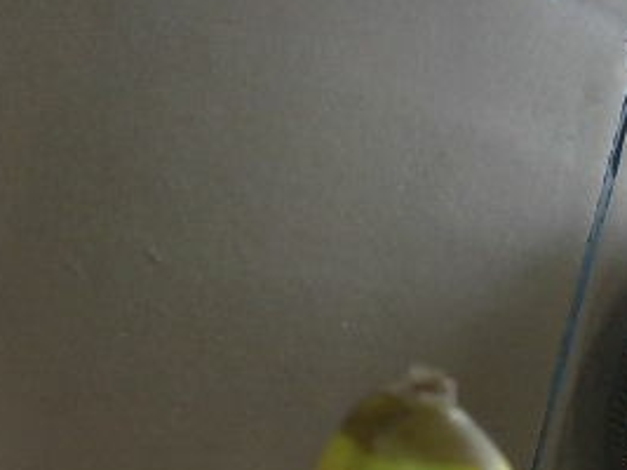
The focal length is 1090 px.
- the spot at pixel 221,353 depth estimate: 423 mm
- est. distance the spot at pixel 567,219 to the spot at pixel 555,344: 68 mm
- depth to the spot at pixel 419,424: 255 mm
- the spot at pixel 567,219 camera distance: 571 mm
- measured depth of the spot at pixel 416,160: 481 mm
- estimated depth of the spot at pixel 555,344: 586 mm
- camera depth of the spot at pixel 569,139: 559 mm
